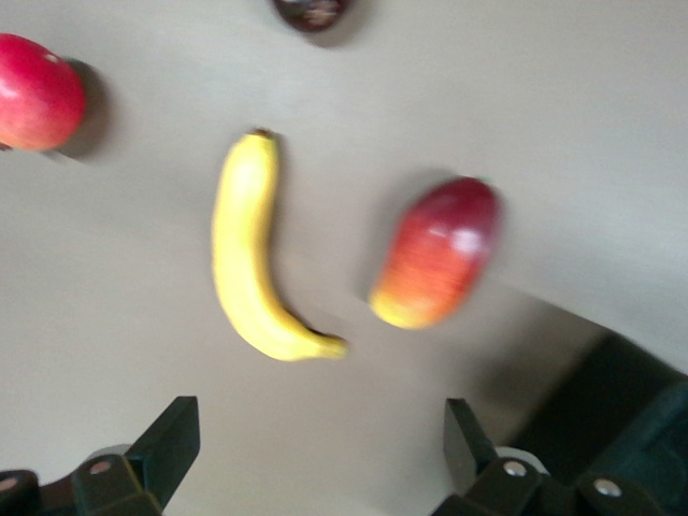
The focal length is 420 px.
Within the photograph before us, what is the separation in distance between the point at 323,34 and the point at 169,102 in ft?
0.45

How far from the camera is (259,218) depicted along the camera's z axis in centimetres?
31.9

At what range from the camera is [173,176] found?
0.35 meters

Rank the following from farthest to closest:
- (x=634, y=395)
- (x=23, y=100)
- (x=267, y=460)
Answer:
(x=267, y=460)
(x=23, y=100)
(x=634, y=395)

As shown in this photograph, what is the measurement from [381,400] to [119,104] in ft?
1.11

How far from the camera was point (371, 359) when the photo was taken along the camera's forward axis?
0.36 meters

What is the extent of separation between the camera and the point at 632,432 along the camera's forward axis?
0.24 m

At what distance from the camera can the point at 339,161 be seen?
0.33 m

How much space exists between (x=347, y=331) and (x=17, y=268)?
0.33m

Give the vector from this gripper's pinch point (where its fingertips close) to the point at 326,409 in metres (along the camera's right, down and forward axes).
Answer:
(-0.009, 0.073, 0.219)

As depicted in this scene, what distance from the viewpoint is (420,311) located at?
29.7 centimetres

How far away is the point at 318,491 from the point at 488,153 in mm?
348

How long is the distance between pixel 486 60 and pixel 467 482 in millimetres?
281

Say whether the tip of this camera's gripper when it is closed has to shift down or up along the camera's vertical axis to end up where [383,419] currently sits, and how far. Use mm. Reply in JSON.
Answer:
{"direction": "down", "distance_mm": 80}

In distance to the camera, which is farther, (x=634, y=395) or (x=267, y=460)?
(x=267, y=460)

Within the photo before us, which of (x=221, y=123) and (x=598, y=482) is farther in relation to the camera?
(x=221, y=123)

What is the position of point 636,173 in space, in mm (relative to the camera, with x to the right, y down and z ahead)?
(210, -65, 299)

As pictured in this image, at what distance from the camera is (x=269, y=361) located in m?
0.38

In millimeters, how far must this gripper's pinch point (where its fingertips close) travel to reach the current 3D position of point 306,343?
183

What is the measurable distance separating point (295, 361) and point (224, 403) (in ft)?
0.29

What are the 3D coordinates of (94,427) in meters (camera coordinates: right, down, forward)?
(-0.264, 0.172, 0.430)

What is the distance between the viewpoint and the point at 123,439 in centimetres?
42.8

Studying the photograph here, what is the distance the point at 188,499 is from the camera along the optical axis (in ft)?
1.42

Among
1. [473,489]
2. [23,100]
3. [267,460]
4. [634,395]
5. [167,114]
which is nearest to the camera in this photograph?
[473,489]

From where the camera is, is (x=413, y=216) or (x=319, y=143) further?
(x=319, y=143)

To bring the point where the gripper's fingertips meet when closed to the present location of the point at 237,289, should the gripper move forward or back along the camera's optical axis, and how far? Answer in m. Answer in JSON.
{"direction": "forward", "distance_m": 0.162}

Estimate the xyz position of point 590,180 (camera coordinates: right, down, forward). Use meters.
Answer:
(0.179, -0.061, 0.305)
